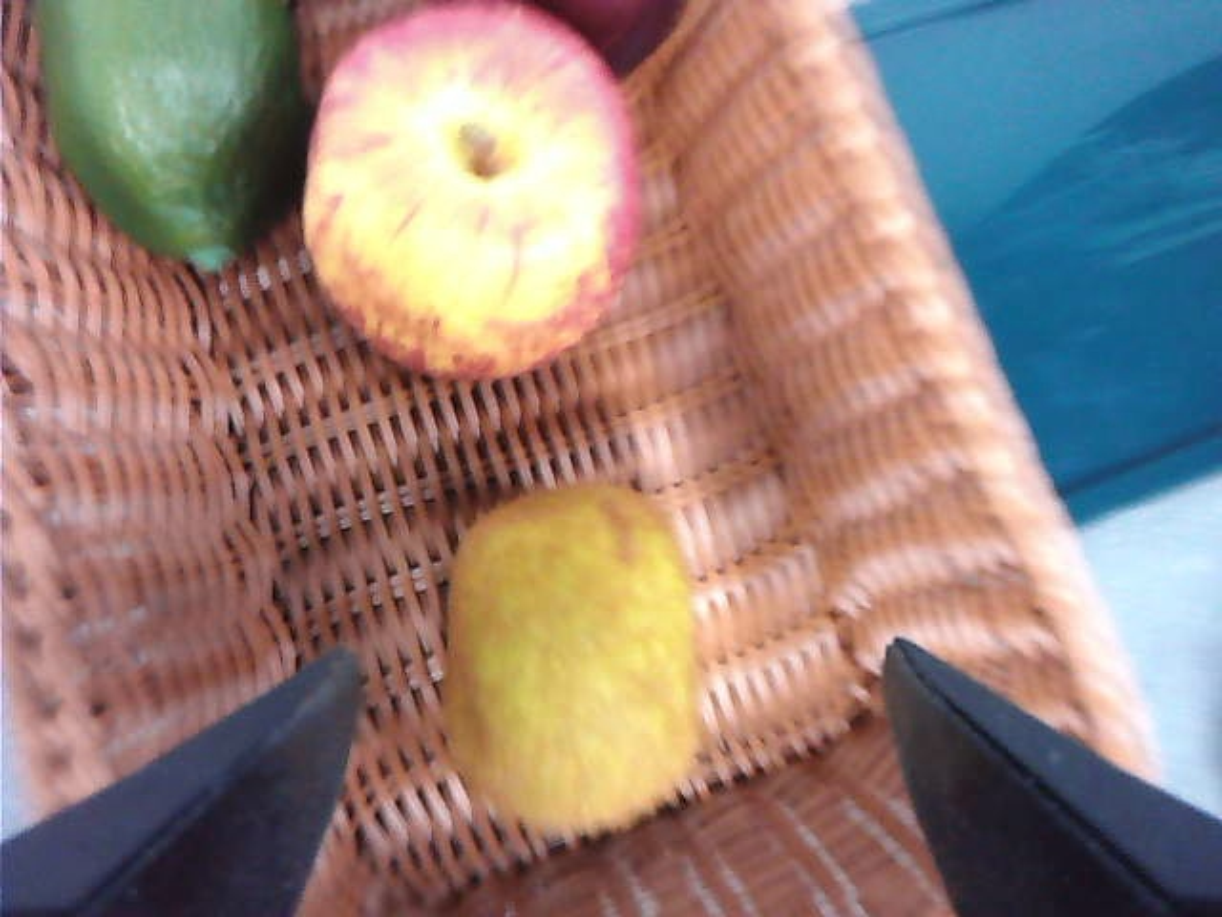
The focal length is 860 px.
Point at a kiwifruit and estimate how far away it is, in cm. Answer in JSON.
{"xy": [569, 648], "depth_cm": 16.3}
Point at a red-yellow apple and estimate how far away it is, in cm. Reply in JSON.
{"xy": [474, 180], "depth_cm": 16.4}
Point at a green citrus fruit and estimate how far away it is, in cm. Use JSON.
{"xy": [165, 117], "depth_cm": 17.9}
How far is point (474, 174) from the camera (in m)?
0.164
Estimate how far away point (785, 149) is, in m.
0.199
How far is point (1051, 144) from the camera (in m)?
0.261
